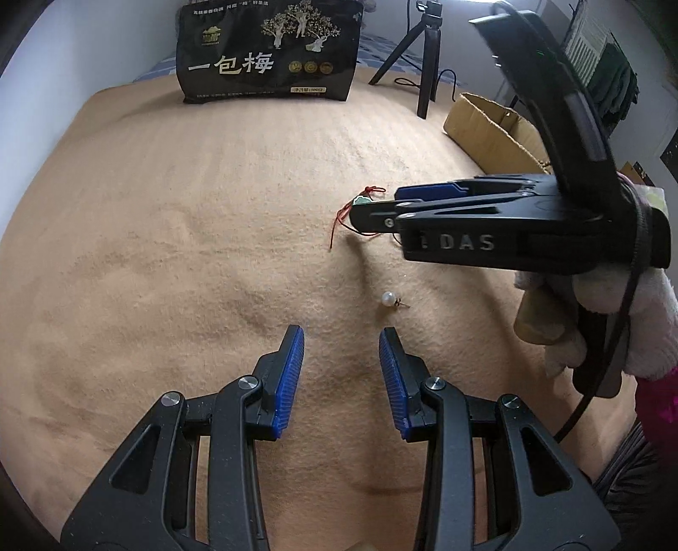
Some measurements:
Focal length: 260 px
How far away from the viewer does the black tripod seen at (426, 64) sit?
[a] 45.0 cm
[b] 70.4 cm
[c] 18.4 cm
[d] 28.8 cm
[d] 28.8 cm
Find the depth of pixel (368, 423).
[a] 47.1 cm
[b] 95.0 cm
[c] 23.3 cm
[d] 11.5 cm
[d] 11.5 cm
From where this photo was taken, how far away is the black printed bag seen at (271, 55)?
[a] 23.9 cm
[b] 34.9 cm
[a] 23.9 cm
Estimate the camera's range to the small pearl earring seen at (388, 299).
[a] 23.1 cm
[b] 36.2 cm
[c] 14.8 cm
[c] 14.8 cm
